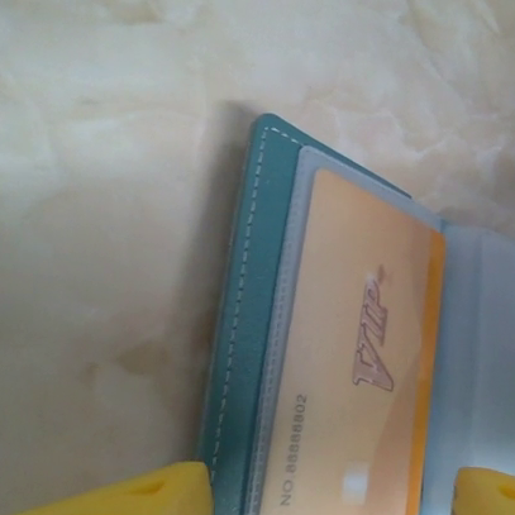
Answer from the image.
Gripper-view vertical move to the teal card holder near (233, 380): Up
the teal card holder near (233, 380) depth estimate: 11 cm
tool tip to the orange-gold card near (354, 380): 4 cm
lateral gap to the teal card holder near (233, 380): Left by 2 cm
